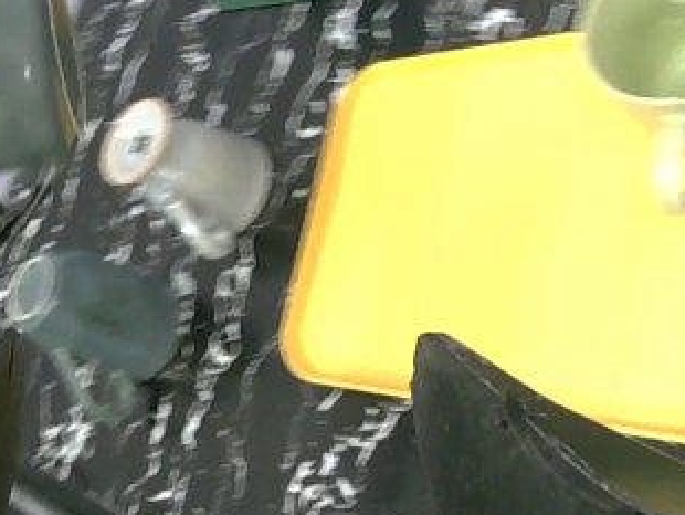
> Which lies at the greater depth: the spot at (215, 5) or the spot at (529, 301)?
spot at (215, 5)
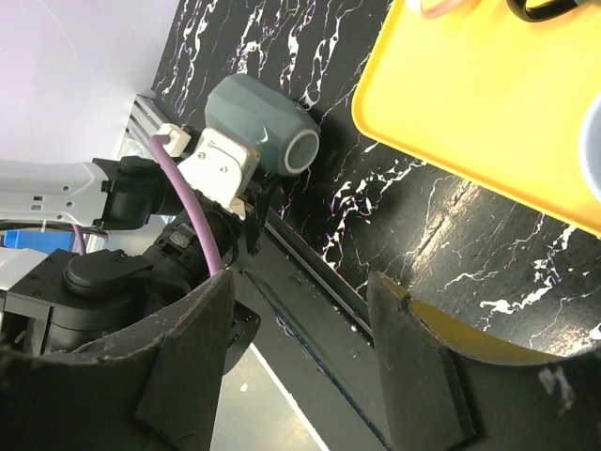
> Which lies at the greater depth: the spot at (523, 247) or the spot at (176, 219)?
spot at (176, 219)
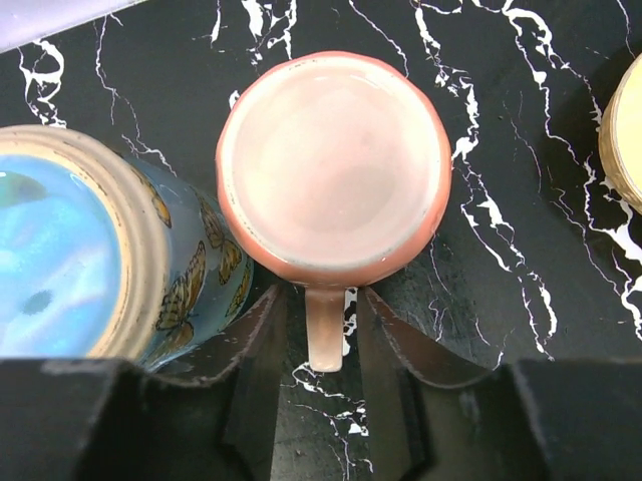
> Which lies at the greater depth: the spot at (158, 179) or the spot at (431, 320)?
spot at (431, 320)
